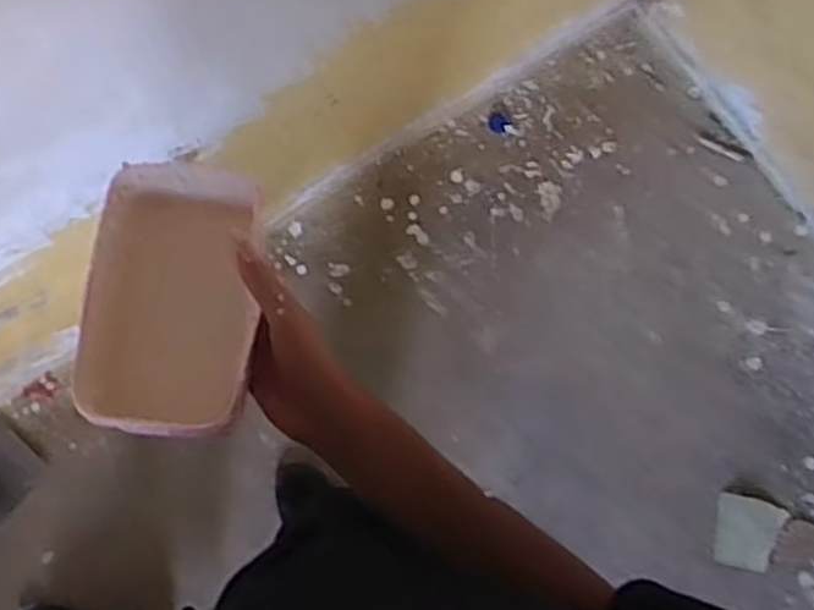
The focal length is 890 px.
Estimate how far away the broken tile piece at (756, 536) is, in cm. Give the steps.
Edge pixels: (717, 500), (791, 516)
True size ≈ 13.2 cm
Size in the image = √((791 - 717)² + (516 - 500)²) = 76 px
Distance from the camera = focal length · true size / size in the image = 890 · 13.2 / 76 = 154.6 cm
